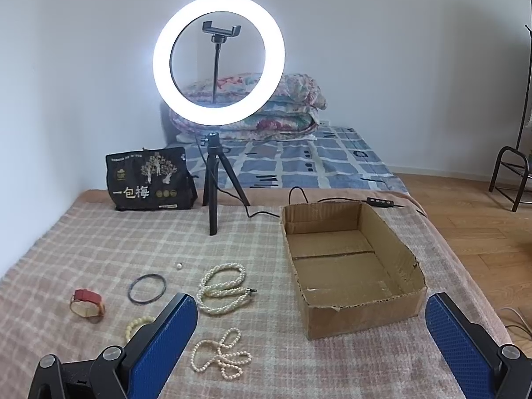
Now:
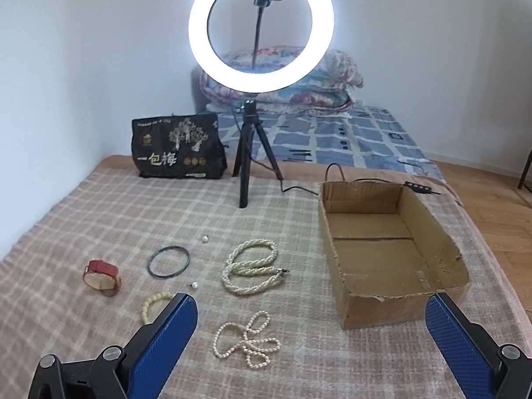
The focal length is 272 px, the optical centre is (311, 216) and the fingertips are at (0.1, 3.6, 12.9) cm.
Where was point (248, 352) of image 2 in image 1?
[222, 365]
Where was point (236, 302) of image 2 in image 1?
[210, 321]
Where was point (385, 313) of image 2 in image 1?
[345, 322]
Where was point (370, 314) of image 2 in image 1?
[330, 324]
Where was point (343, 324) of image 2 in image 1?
[308, 335]
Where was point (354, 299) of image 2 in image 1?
[313, 310]
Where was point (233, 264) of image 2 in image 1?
[205, 287]
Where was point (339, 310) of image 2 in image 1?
[304, 323]
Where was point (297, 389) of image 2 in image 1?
[269, 396]
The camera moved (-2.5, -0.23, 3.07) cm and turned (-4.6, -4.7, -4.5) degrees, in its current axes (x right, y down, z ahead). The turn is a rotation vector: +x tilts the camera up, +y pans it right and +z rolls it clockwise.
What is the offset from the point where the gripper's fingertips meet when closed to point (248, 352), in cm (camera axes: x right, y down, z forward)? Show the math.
Same point in image 1: (222, 365)
Lens distortion: too large to triangulate
Depth by eye ≈ 25.9 cm
Right of the camera ≈ -6.8 cm
Down from the camera ≈ 14.5 cm
From the fingertips = (right, down, depth) - fingertips = (-6.8, 14.5, 25.9) - (0.1, 3.6, 12.9) = (-6.9, 10.9, 13.0) cm
Would the fingertips close on that exact spot? no
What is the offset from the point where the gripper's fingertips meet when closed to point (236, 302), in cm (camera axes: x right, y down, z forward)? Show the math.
Same point in image 1: (210, 321)
Lens distortion: too large to triangulate
Depth by eye ≈ 31.7 cm
Right of the camera ≈ -9.3 cm
Down from the camera ≈ 10.6 cm
From the fingertips = (right, down, depth) - fingertips = (-9.3, 10.6, 31.7) - (0.1, 3.6, 12.9) = (-9.4, 7.0, 18.8) cm
Would the fingertips close on that exact spot? no
